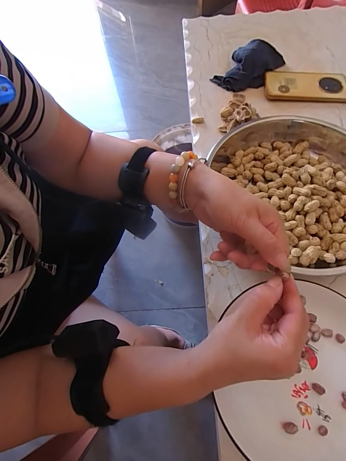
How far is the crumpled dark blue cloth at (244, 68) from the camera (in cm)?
53.7
